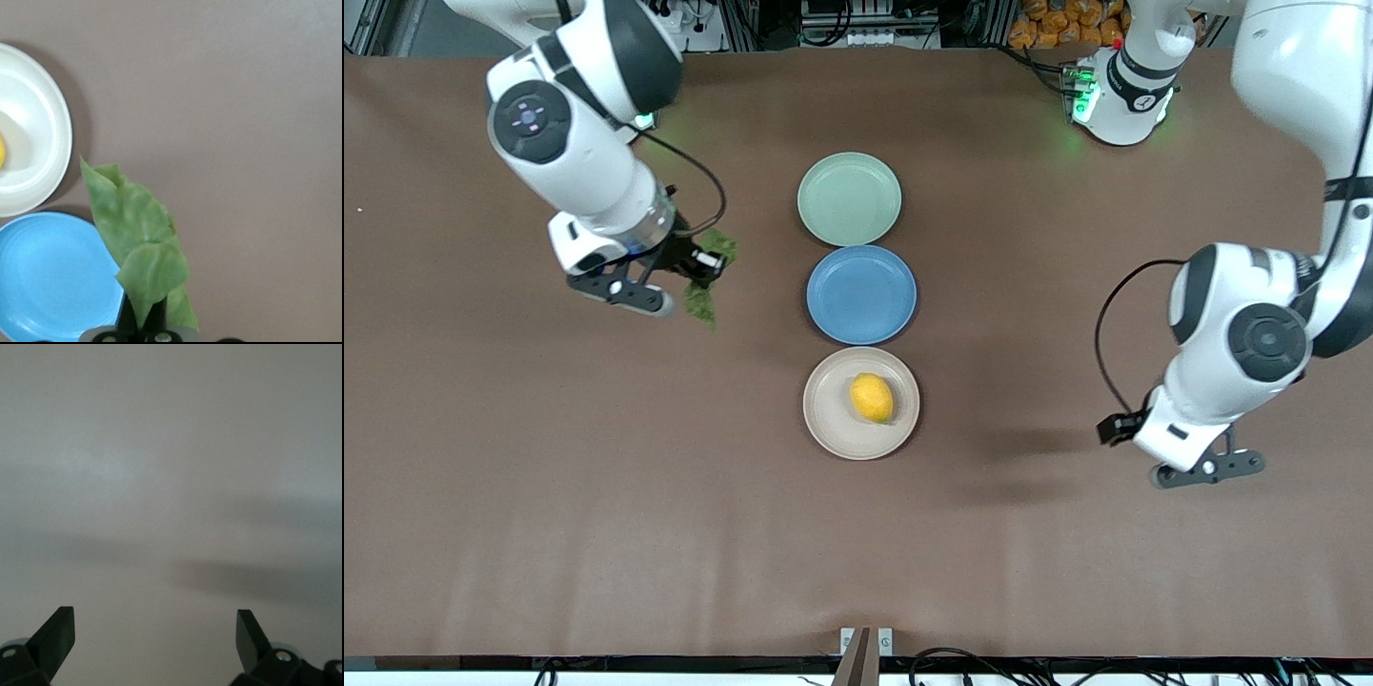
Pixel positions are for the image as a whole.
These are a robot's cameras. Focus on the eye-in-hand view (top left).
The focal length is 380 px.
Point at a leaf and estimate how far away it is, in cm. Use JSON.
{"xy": [134, 236], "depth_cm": 14.4}
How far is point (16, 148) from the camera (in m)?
0.430
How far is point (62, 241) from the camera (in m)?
0.450
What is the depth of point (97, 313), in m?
0.471
